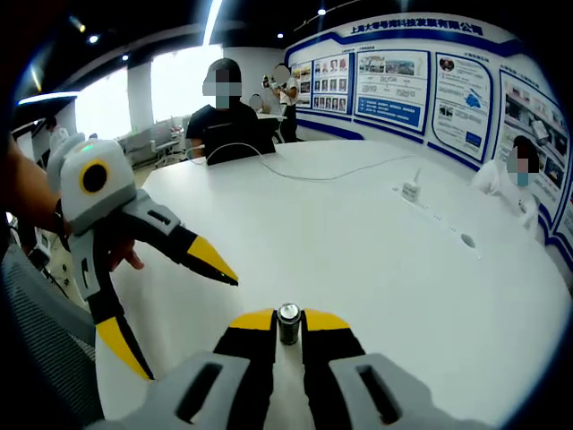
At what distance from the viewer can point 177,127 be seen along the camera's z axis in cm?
330.7

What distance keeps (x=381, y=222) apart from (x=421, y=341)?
0.667 ft

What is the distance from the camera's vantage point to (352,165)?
1.702 feet

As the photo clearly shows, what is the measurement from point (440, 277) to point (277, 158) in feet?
1.690

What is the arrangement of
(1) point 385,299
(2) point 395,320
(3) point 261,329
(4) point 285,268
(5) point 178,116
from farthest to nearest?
1. (5) point 178,116
2. (4) point 285,268
3. (1) point 385,299
4. (2) point 395,320
5. (3) point 261,329

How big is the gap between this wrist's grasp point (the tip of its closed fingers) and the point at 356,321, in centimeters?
7.7

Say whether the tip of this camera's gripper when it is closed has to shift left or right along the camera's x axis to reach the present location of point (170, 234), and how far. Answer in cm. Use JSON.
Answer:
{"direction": "left", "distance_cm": 9.9}

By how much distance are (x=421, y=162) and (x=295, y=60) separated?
4221 mm

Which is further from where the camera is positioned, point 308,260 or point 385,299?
point 308,260

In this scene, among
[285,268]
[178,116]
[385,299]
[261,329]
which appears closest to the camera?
[261,329]

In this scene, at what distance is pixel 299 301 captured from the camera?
0.584ft

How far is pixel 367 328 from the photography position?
0.149m

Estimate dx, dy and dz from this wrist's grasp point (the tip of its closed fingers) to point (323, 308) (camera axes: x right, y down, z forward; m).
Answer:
(0.029, 0.025, 0.045)

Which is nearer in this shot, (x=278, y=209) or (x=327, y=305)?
(x=327, y=305)

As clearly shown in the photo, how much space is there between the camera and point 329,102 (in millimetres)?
2841

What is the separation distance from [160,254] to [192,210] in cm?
11.8

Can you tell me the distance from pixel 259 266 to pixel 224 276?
3.39 inches

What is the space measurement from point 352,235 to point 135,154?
465.6cm

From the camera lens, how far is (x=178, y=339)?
131 millimetres

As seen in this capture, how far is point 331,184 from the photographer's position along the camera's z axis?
0.404 meters

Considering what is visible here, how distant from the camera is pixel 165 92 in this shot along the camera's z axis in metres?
2.746

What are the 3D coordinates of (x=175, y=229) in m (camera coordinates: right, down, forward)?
(-0.094, 0.007, 0.134)

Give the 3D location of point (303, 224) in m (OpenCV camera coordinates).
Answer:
(0.021, 0.005, 0.283)

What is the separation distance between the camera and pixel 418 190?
13.26 inches

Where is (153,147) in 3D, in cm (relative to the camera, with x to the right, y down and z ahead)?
(-249.2, -134.7, 259.3)

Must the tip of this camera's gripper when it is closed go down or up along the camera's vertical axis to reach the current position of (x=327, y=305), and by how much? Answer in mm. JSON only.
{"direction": "down", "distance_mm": 23}

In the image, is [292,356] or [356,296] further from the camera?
[356,296]
